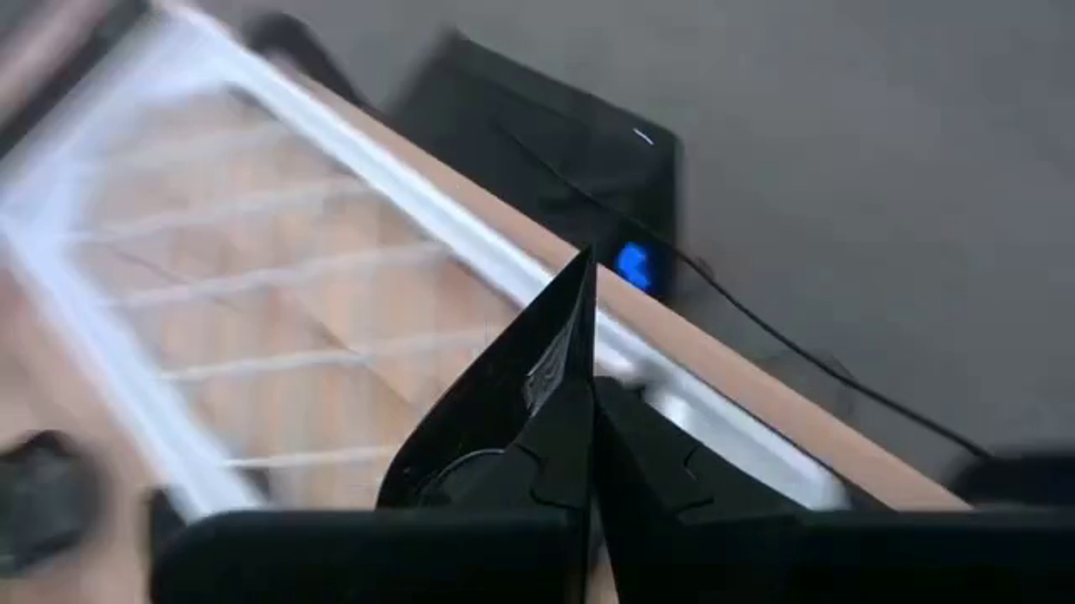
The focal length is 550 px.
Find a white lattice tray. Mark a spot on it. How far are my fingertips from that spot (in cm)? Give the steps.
Where the fingertips would meet: pixel (590, 398), depth ≈ 10.9 cm
White lattice tray: pixel (274, 291), depth ≈ 21.5 cm
Forward = object depth − fingertip depth = 21.5 − 10.9 = 10.6 cm
Right of the fingertips ≈ -11.3 cm
Down from the fingertips ≈ -2.4 cm
Total distance = √(forward² + right² + down²) = √(10.6² + (-11.3)² + (-2.4)²) = 15.7 cm
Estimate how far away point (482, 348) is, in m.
0.187
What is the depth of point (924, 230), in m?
1.070
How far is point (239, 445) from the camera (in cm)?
19.9
